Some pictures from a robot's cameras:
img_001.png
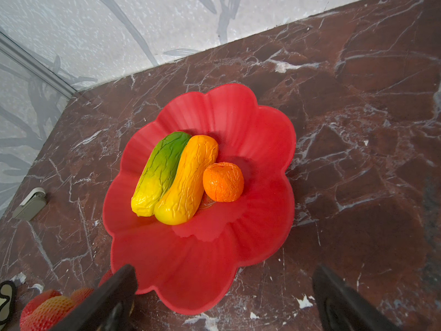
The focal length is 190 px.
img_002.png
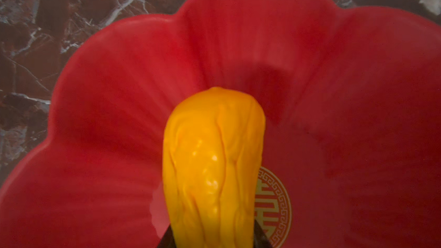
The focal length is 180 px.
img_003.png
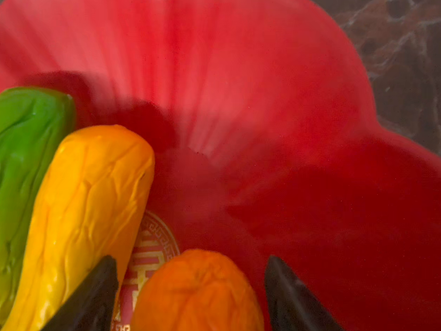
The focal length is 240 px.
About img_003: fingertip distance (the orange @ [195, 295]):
1.5 cm
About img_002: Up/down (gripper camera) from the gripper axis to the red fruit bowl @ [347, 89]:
Up
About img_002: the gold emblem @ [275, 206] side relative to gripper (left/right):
Right
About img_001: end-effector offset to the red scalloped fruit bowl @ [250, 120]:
Right: 3.8 cm; up: 2.9 cm; forward: 17.4 cm
